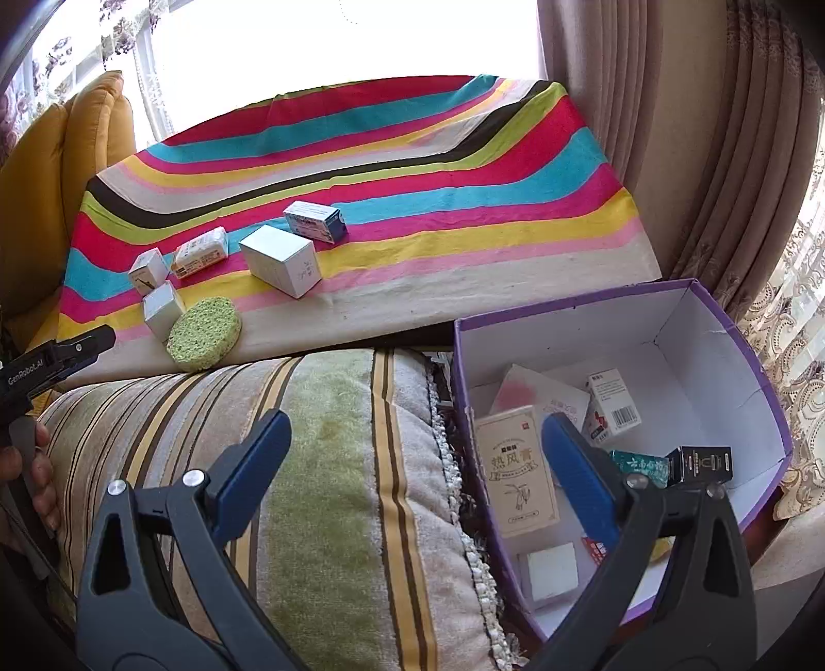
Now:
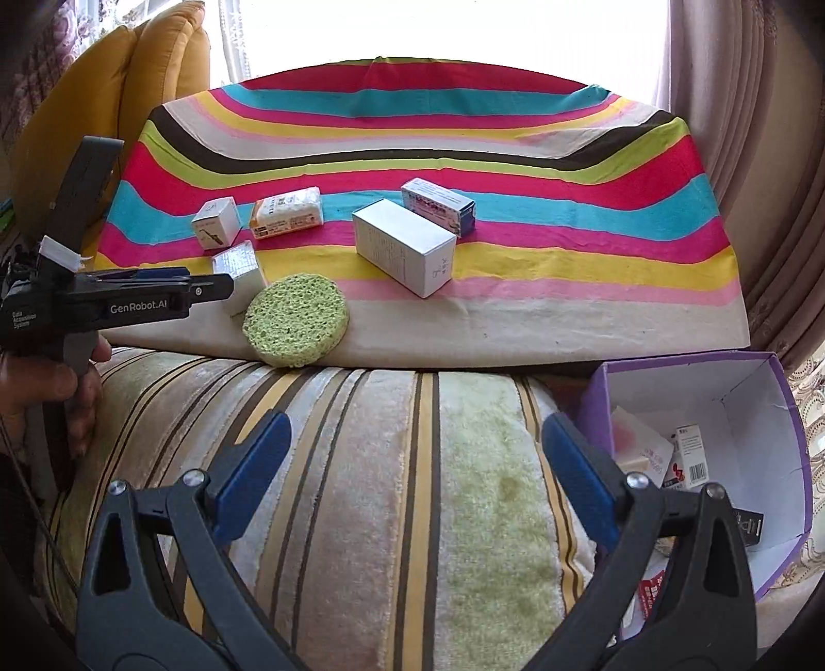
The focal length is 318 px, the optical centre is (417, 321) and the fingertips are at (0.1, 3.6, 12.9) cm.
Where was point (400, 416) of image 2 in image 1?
[258, 386]
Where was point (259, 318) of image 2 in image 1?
[177, 338]
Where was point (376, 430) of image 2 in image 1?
[238, 397]
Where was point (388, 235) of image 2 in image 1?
[262, 253]
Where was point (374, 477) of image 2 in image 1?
[229, 427]
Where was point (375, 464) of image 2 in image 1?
[231, 419]
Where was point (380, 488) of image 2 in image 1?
[231, 434]
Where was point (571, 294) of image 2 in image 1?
[433, 268]
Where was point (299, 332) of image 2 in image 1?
[203, 341]
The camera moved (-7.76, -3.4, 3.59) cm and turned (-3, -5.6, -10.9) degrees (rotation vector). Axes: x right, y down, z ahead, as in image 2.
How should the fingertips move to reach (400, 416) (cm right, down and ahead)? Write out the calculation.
Same point in image 1: (258, 386)
Lens distortion: too large to triangulate
Depth by eye ≈ 15.2 cm
Right of the camera ≈ -0.8 cm
Down from the camera ≈ 4.7 cm
From the fingertips = (right, down, depth) - fingertips = (-0.8, 4.7, 15.2) - (0.1, 3.6, 12.9) = (-0.9, 1.1, 2.3) cm
Between the fingers? no
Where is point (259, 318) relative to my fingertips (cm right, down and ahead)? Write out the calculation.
Same point in image 1: (177, 338)
Lens distortion: too large to triangulate
Depth by eye ≈ 20.9 cm
Right of the camera ≈ -11.4 cm
Down from the camera ≈ -0.2 cm
From the fingertips = (right, down, depth) - fingertips = (-11.4, -0.2, 20.9) - (0.1, 3.6, 12.9) = (-11.5, -3.8, 8.0) cm
Between the fingers? no
